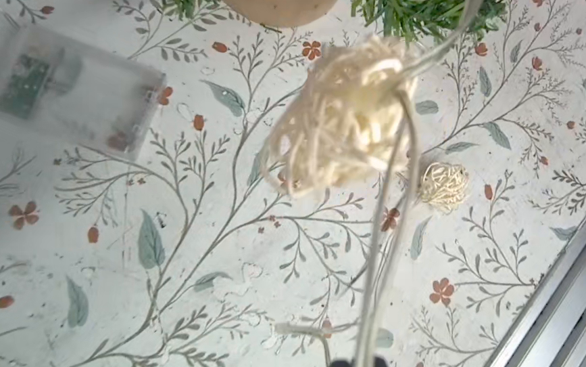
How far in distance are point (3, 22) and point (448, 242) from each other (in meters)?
0.306

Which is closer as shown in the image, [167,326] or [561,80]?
[167,326]

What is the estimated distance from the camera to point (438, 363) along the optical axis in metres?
0.312

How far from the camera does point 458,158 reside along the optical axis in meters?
0.327

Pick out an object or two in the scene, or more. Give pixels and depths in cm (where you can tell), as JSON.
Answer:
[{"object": "loose pale ball", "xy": [445, 185], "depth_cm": 32.2}, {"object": "string light", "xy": [344, 122]}, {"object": "clear battery box", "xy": [75, 95]}]

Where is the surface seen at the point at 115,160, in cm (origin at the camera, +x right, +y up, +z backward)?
(-10.0, 1.5, -28.6)

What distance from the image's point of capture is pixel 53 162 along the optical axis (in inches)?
11.06

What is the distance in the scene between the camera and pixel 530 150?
0.341m

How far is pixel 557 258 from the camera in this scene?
336 mm

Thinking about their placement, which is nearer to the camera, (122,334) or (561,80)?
(122,334)

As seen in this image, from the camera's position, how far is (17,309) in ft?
0.900

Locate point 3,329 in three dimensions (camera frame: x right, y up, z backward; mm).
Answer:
(-145, -67, -272)

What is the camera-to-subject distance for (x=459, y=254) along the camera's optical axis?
322 mm

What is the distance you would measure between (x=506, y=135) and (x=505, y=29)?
8.6 centimetres

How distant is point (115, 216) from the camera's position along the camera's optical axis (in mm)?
285

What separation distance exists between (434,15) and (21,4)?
0.238m

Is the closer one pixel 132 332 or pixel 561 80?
pixel 132 332

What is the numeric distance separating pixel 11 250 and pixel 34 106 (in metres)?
0.073
